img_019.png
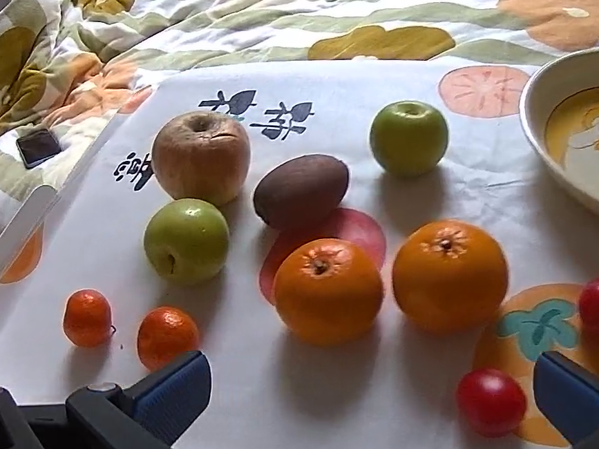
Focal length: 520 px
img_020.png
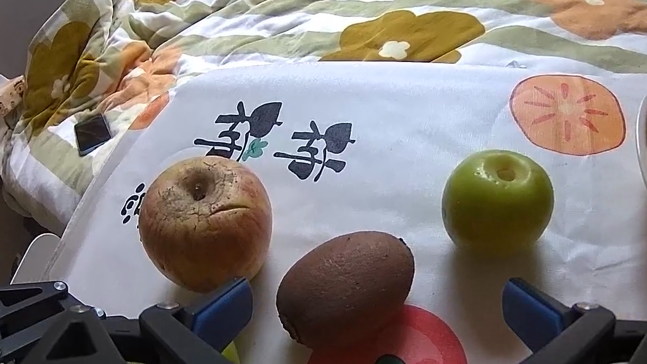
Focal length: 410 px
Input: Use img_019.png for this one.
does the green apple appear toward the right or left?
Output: right
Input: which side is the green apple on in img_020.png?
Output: right
